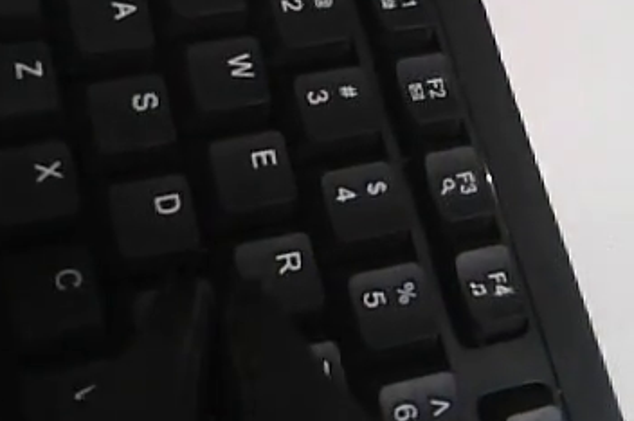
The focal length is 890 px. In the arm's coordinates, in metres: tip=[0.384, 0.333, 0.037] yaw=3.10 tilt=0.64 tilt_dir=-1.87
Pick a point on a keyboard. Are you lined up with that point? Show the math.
Keyboard: at (53, 60)
Where the gripper would land if lowered vertically: (178, 387)
Offset right in the picture ≈ -0.023 m
Offset up in the picture ≈ 0.056 m
Picture right, in the arm's axes = (cos(yaw), sin(yaw)) = (cos(3.10), sin(3.10)) = (-0.999, 0.042)
Picture up, in the arm's axes = (-sin(yaw), cos(yaw)) = (-0.042, -0.999)
Move = offset right · picture right + offset up · picture up = -0.023 · (-0.999, 0.042) + 0.056 · (-0.042, -0.999) = (0.021, -0.057) m
New position = tip + move = (0.384, 0.333) + (0.021, -0.057) = (0.405, 0.276) m
Length of the move = √(0.021² + (-0.057)²) = 0.061 m
Lined up (within 0.02 m)? 0.061 ≥ 0.02, so no
